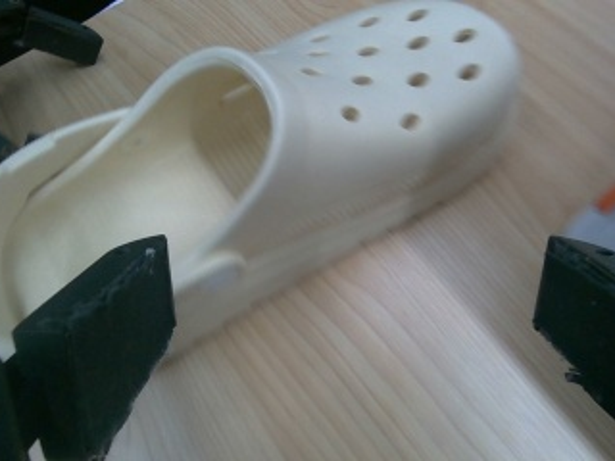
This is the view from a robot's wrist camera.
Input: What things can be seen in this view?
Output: A cream clog on a wood-grain surface, dark gripper fingers, a dark object at the top left, and a partly visible white and orange object at the right edge.
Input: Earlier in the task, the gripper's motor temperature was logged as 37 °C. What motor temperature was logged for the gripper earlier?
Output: The gripper's motor temperature was logged as 37 °C.
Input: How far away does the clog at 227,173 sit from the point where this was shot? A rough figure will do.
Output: 22 cm
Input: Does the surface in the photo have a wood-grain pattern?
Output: Yes, it does.
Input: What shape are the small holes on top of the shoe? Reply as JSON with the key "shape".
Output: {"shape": "round"}
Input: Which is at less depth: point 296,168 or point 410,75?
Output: point 296,168
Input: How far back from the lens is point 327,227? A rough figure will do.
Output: 19 cm
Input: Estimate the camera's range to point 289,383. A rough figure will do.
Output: 19 cm
